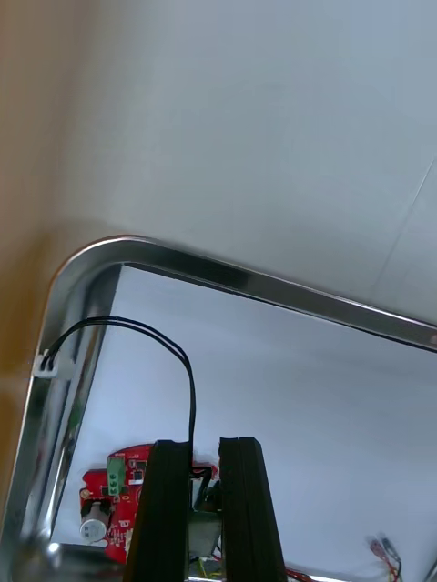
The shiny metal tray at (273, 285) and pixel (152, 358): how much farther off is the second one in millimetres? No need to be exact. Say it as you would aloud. Thirty-nine millimetres.
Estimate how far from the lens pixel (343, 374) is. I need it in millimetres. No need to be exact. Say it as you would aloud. Two hundred twenty-two millimetres.
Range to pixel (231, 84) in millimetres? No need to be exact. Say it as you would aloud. One hundred sixty-eight millimetres.
